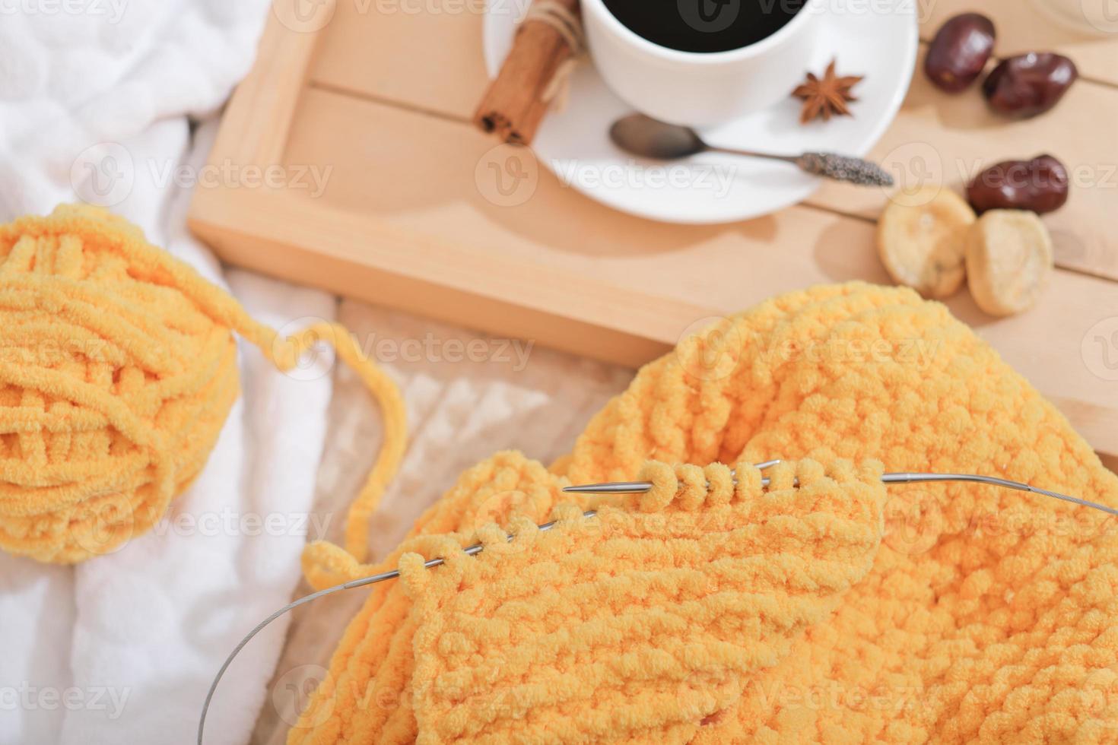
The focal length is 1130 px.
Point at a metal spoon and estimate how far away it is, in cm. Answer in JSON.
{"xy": [692, 143], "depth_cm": 49.2}
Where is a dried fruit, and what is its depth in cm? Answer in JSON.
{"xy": [925, 240], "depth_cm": 50.7}
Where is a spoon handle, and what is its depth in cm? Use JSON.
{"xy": [829, 166], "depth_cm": 48.0}
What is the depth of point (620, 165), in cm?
49.7
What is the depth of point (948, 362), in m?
0.454
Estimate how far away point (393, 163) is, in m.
0.530
